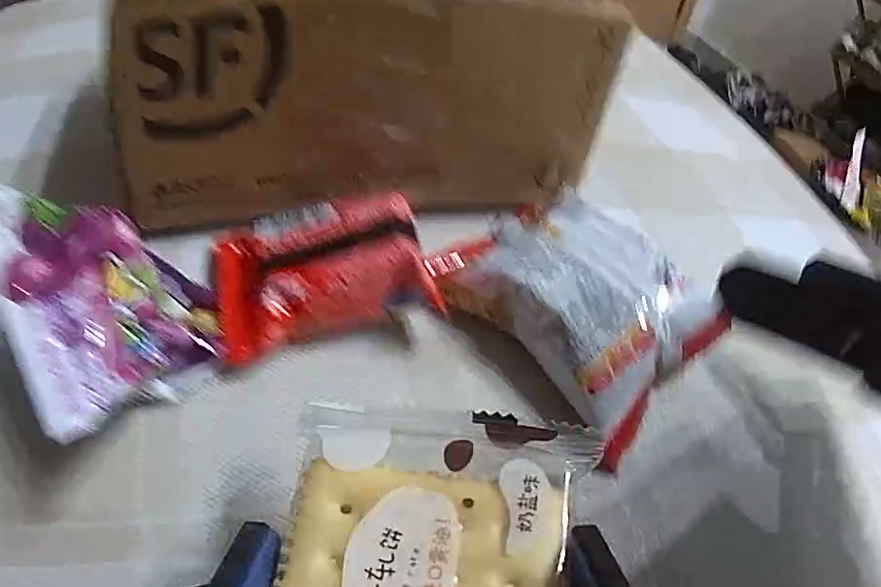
**Report the longest visible dimension of the red pack near <320, 269>. Answer in inches. Number only.**
2.9

**Measure the straight-line distance from the cardboard box near <282, 67> to the red pack near <320, 269>. Answer in inches. Number only.**
3.0

